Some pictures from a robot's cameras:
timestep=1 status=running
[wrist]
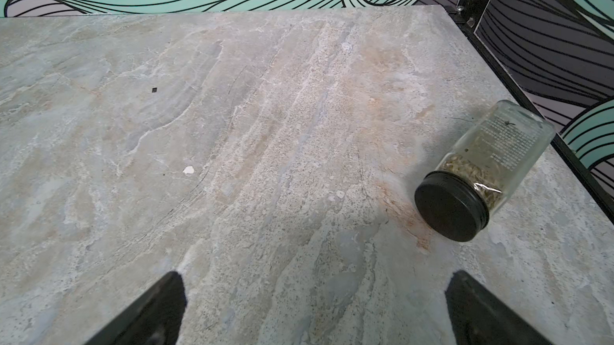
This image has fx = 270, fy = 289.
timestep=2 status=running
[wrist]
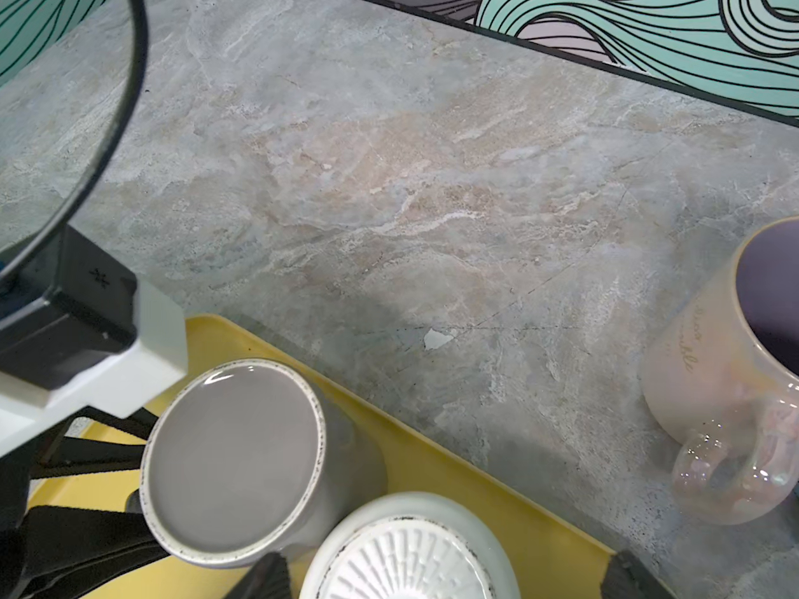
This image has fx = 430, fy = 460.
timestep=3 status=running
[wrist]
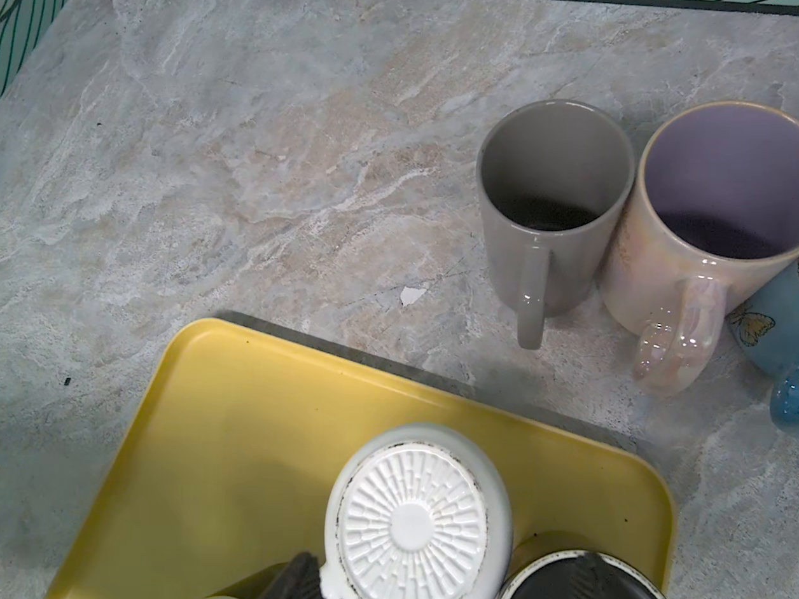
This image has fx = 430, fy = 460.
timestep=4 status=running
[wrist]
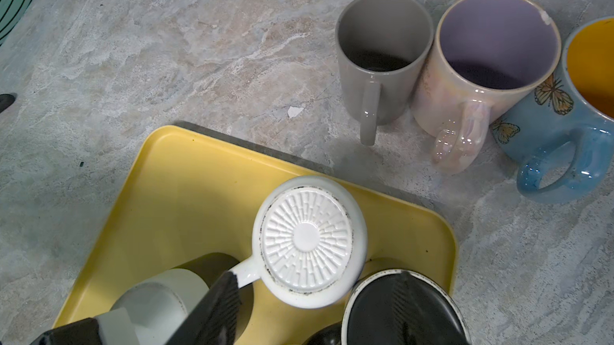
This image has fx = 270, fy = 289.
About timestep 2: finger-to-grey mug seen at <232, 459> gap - 11 cm
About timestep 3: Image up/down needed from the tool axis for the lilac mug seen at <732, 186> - Up
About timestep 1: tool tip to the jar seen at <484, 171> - 13 cm
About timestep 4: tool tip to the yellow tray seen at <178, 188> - 28 cm
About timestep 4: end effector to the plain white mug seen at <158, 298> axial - 7 cm
